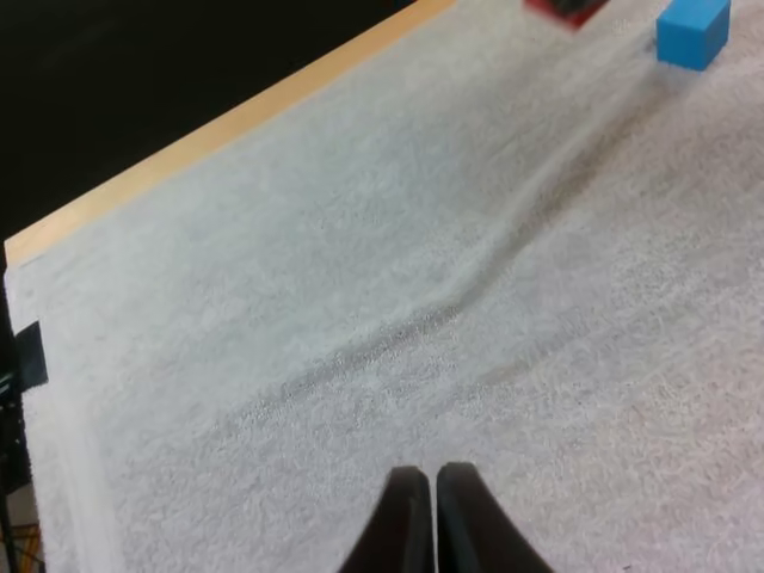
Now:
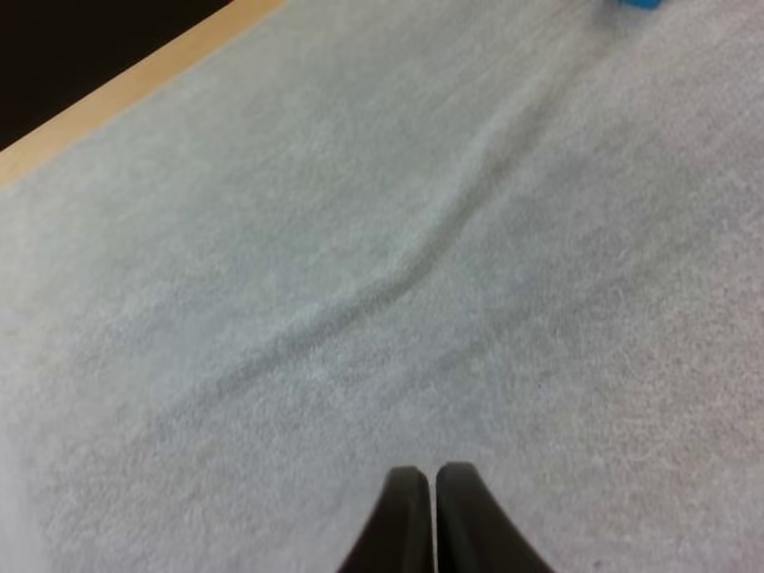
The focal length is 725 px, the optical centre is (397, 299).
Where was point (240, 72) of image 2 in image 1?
[320, 120]
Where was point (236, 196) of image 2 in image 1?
[309, 226]
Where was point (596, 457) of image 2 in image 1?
[630, 470]
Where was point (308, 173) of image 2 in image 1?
[375, 208]
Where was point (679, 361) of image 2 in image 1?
[715, 385]
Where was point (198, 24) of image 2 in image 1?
[285, 79]
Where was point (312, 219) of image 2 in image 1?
[376, 247]
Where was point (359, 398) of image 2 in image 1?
[410, 407]
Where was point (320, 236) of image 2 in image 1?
[382, 263]
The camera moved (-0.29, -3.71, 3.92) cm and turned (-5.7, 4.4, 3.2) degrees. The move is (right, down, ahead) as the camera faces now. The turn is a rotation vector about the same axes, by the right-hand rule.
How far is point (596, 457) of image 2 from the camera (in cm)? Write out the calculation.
Match in image 1: (630, 470)
Lens distortion: small
With the camera's turn undone = (630, 470) rotated by (5.7, -4.4, -3.2) degrees = (573, 381)
Shift in y = 381 - 457 = -76 px
Pixels from centre = 381 - 299 = 82 px
Depth = (focal length * move down - pixels from centre * move ahead) / shift = (725 * (-3.71) - 82 * 3.92) / (-76) = (-2689.75 - 321.44) / (-76) = -3011.19 / (-76) = 39.6 cm
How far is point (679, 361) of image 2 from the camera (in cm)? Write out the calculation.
Match in image 1: (715, 385)
Lens distortion: small
With the camera's turn undone = (715, 385) rotated by (5.7, -4.4, -3.2) degrees = (651, 295)
Shift in y = 295 - 361 = -66 px
Pixels from centre = 295 - 299 = -4 px
Depth = (focal length * move down - pixels from centre * move ahead) / shift = (725 * (-3.71) - (-4) * 3.92) / (-66) = (-2689.75 - (-15.68)) / (-66) = -2674.07 / (-66) = 40.5 cm
